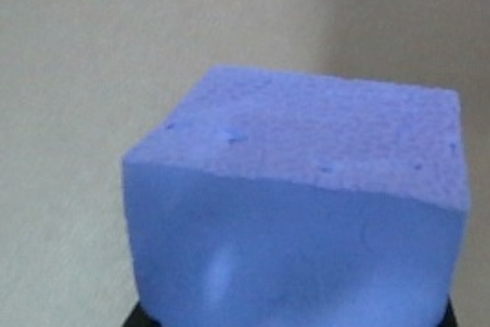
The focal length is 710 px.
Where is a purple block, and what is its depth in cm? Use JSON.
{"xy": [297, 205], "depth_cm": 12.1}
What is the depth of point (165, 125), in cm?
14.1
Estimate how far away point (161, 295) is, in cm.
13.1
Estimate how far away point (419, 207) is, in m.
0.118
